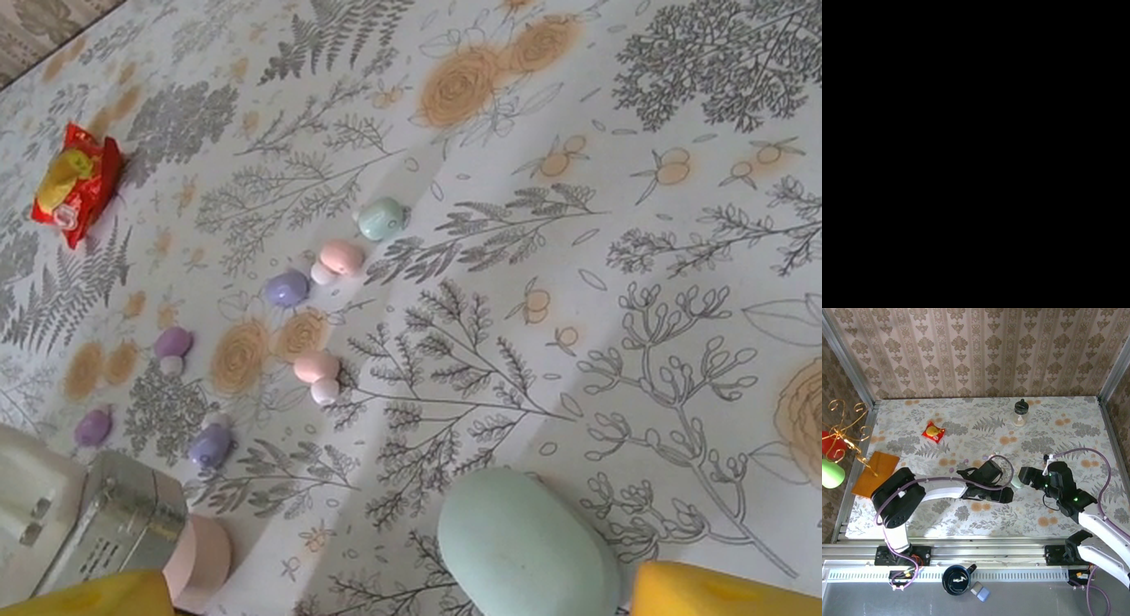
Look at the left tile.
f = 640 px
Input: tcp to the pink case at (202,557) along the approach axis, how far
Output: 139 millimetres
Input: What is the remaining forward travel for the fingers to reach the mint case at (530,557)?
Output: 74 millimetres
Input: Lateral offset, tool tip to the pink case at (202,557)?
Output: 81 millimetres left
